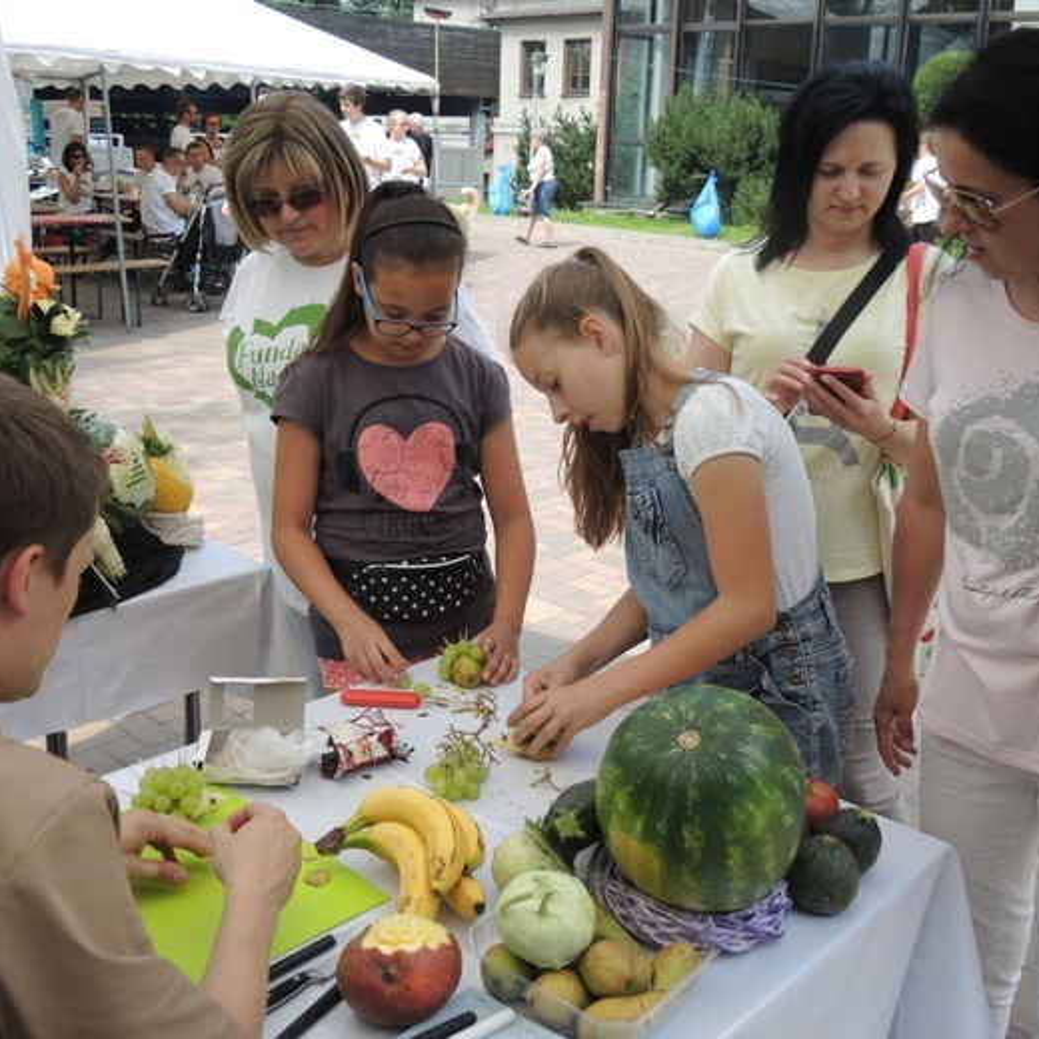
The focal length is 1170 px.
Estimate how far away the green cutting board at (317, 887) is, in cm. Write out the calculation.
Edges: (208, 789), (363, 914)
True span ≈ 26.8 cm
Span in the image = √((363 - 208)² + (914 - 789)²) = 199 px
Distance = focal length × true span / span in the image = 1170 × 26.8 / 199 = 157.6 cm
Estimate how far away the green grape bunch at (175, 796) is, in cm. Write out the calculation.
Edges: (138, 780), (219, 799)
True span ≈ 12.5 cm
Span in the image = √((219 - 138)² + (799 - 780)²) = 83 px
Distance = focal length × true span / span in the image = 1170 × 12.5 / 83 = 176.2 cm
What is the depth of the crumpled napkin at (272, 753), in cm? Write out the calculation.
Edges: (214, 755), (318, 760)
True span ≈ 17.1 cm
Span in the image = √((318 - 214)² + (760 - 755)²) = 104 px
Distance = focal length × true span / span in the image = 1170 × 17.1 / 104 = 192.4 cm
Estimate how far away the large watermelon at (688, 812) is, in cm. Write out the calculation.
Edges: (700, 683), (700, 912)
True span ≈ 28.7 cm
Span in the image = 912 - 683 = 229 px
Distance = focal length × true span / span in the image = 1170 × 28.7 / 229 = 146.6 cm
